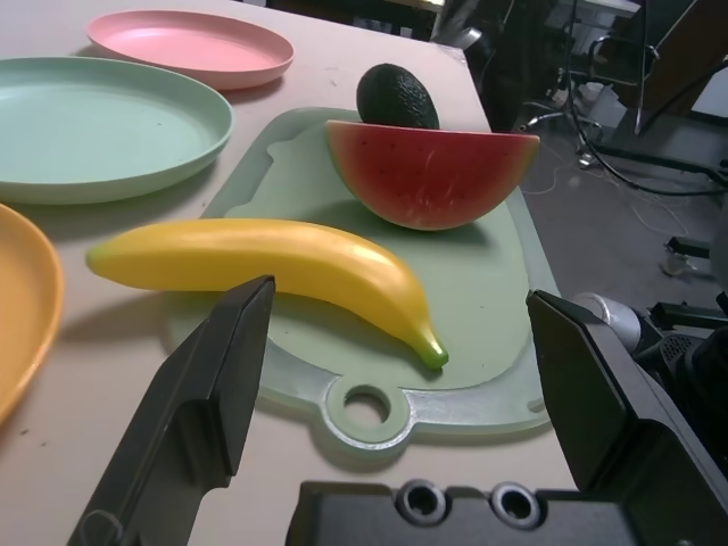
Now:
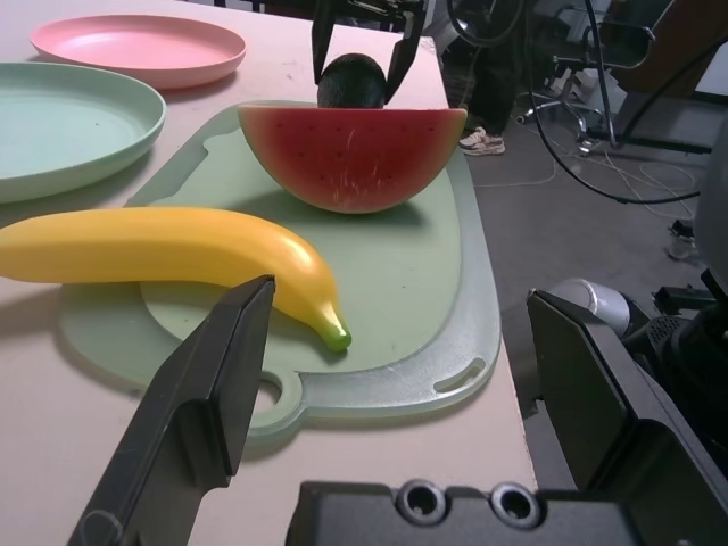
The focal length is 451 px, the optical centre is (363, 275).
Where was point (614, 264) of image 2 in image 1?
[611, 277]
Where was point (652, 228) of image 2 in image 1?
[649, 244]
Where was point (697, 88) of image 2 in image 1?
[693, 107]
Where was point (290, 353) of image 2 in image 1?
[392, 369]
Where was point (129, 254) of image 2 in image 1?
[238, 266]
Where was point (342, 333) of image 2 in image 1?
[440, 352]
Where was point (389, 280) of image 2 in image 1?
[468, 299]
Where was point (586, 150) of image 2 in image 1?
[586, 163]
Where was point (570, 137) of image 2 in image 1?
[570, 148]
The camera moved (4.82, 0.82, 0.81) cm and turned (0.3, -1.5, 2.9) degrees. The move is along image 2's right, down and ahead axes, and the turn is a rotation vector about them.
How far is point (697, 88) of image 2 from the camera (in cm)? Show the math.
Same point in image 1: (693, 107)
Lens distortion: small
Without the rotation = (693, 107) rotated by (-0.3, 1.5, -2.9) degrees = (702, 89)
Shift in x = 702 - 697 = 5 px, too small to triangulate
Estimated depth ≈ 327.9 cm
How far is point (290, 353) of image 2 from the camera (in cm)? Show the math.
Same point in image 1: (392, 369)
Lens distortion: small
Without the rotation = (392, 369) rotated by (-0.3, 1.5, -2.9) degrees = (409, 370)
Shift in x = 409 - 290 = 119 px
Pixels from centre = 409 - 363 = 46 px
Depth = (focal length × move right - pixels from centre × move ahead) / shift = (451 × 4.82 - 46 × 0.81) / 119 = (2173.82 - 37.26) / 119 = 2136.56 / 119 = 18.0 cm
